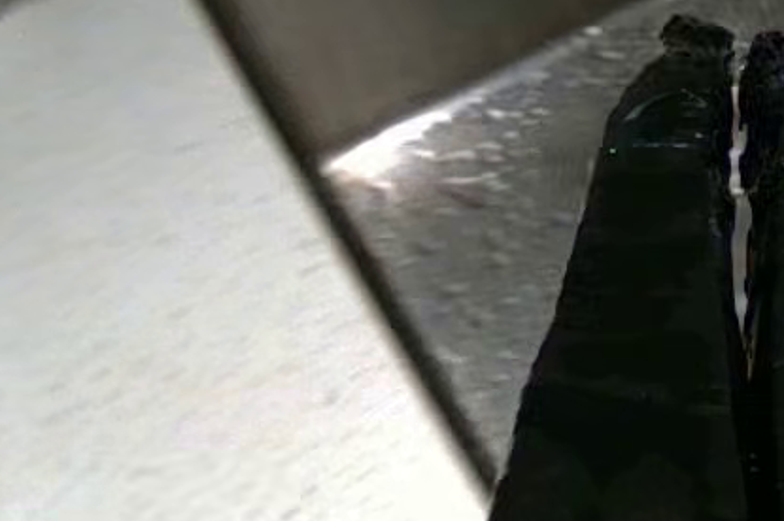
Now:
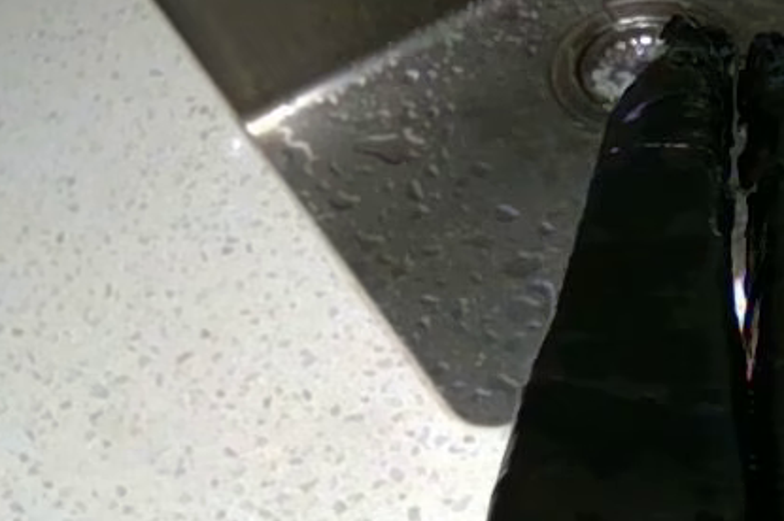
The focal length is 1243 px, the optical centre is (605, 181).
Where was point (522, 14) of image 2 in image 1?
[605, 54]
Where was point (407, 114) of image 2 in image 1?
[489, 157]
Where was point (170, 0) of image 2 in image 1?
[268, 55]
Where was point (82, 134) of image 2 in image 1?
[194, 262]
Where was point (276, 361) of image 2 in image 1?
out of view
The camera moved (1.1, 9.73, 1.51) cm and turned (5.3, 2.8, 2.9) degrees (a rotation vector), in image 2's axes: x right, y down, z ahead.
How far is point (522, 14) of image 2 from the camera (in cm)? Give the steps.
In image 1: (605, 54)
Lens distortion: small
Without the rotation = (605, 54) rotated by (-5.3, -2.8, -2.9) degrees = (541, 171)
Parallax in y = 171 - 14 = 157 px
Pixels from centre = 171 - 181 = -10 px
Depth = (focal length * move down - pixels from centre * move ahead) / parallax = (1243 * 9.73 - (-10) * 1.51) / 157 = (12094.39 - (-15.1)) / 157 = 12109.49 / 157 = 77.1 cm
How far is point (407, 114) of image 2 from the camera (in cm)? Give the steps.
In image 1: (489, 157)
Lens distortion: small
Without the rotation = (489, 157) rotated by (-5.3, -2.8, -2.9) degrees = (429, 280)
Parallax in y = 280 - 114 = 166 px
Pixels from centre = 280 - 181 = 99 px
Depth = (focal length * move down - pixels from centre * move ahead) / parallax = (1243 * 9.73 - 99 * 1.51) / 166 = (12094.39 - 149.49) / 166 = 11944.9 / 166 = 72.0 cm
